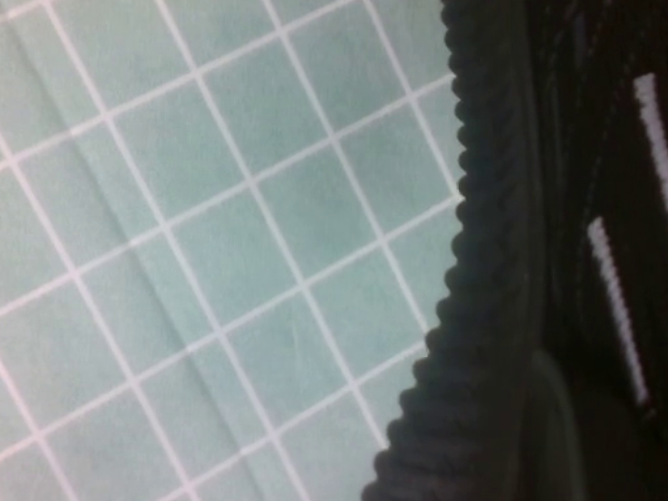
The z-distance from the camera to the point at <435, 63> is 36.2 centimetres.
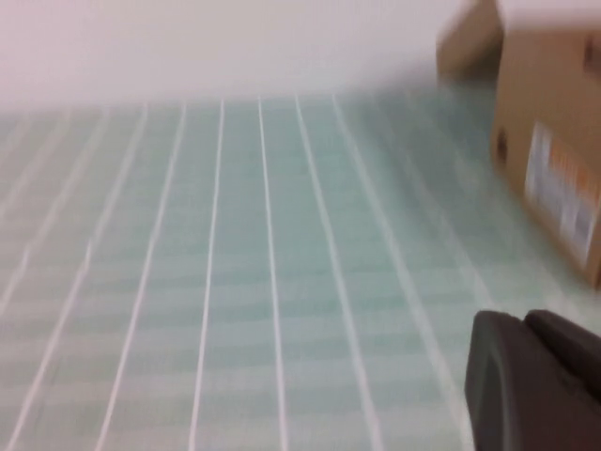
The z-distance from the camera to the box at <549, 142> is 42.1 centimetres.
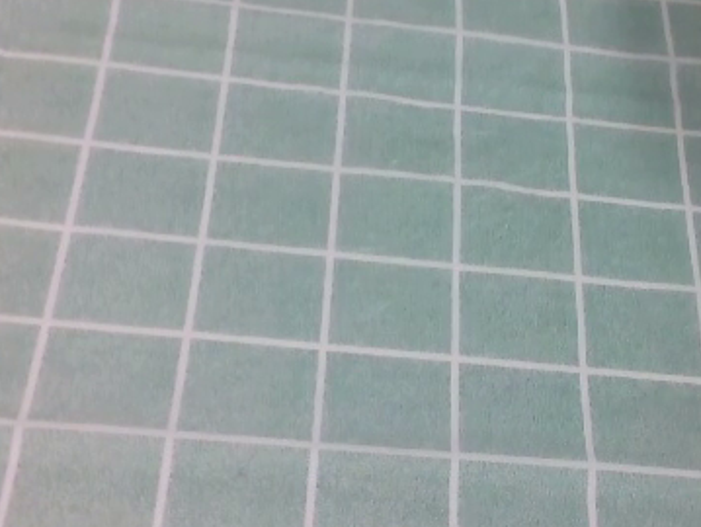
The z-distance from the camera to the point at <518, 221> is 45.1 centimetres.
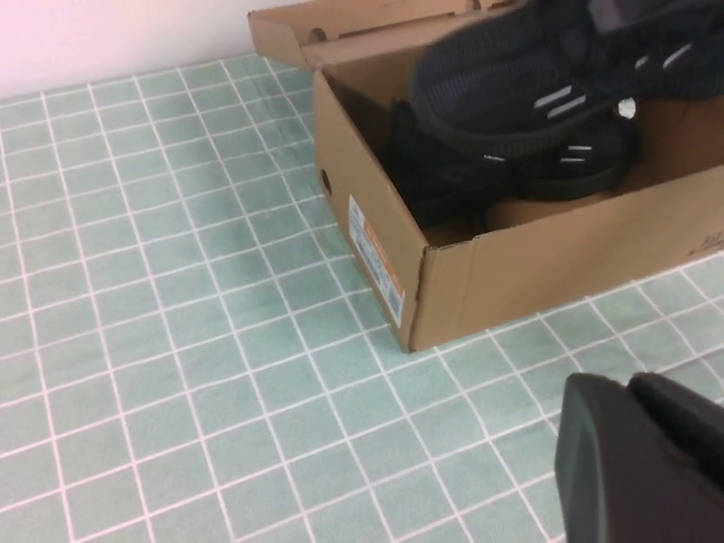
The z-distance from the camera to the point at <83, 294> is 55.2 centimetres.
